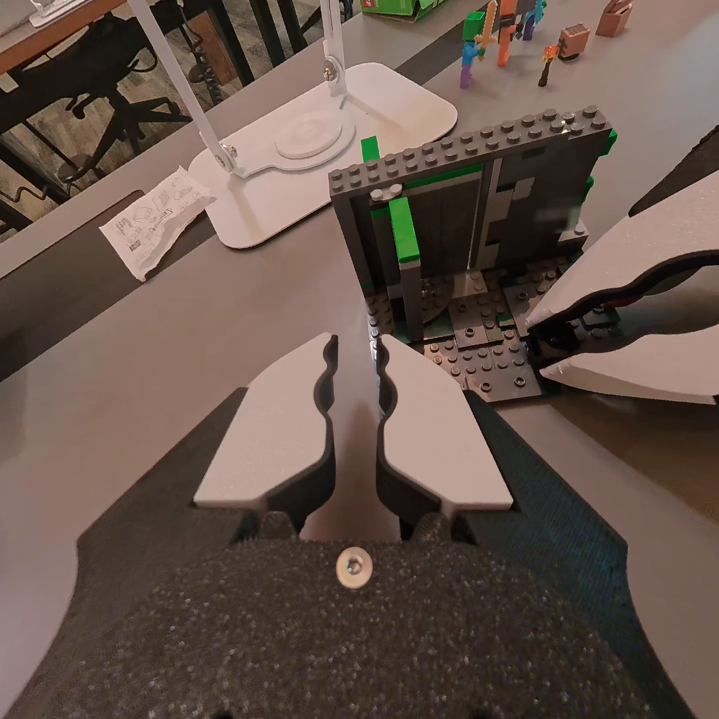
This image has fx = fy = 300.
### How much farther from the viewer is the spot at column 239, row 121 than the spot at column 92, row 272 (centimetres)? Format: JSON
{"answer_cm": 5.6}

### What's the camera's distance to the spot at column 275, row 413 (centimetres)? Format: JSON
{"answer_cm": 8.4}

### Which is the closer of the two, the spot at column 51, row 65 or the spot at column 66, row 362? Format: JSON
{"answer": "spot at column 66, row 362"}

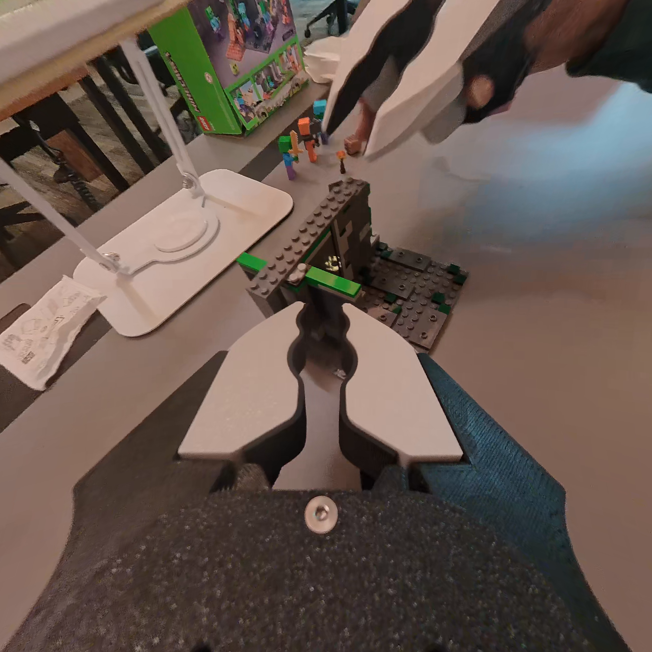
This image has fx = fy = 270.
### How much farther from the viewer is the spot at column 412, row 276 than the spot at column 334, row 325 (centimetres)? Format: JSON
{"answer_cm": 4.3}

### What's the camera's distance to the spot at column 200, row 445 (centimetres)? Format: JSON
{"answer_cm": 6.4}

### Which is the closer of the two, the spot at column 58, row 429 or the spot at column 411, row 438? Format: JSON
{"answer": "spot at column 411, row 438"}

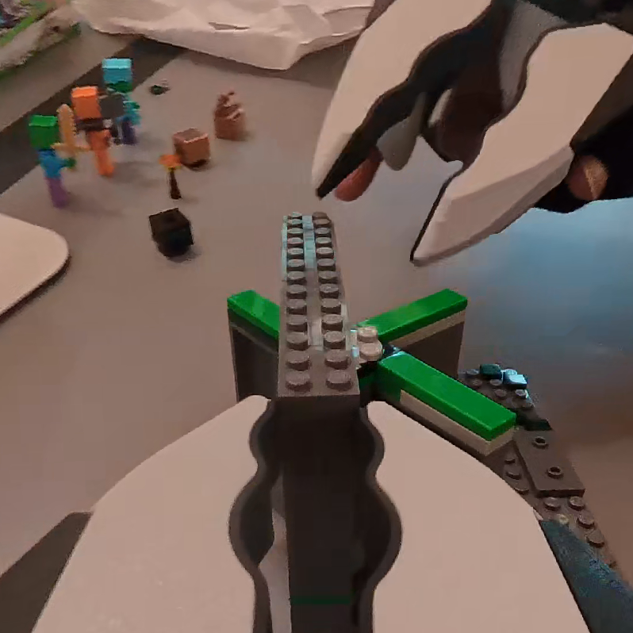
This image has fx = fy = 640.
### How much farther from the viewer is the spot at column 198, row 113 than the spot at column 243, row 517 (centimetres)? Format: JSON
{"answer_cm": 39.1}

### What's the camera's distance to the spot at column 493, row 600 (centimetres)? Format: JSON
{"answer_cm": 7.4}

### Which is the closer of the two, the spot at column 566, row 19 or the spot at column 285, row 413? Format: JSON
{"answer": "spot at column 285, row 413"}

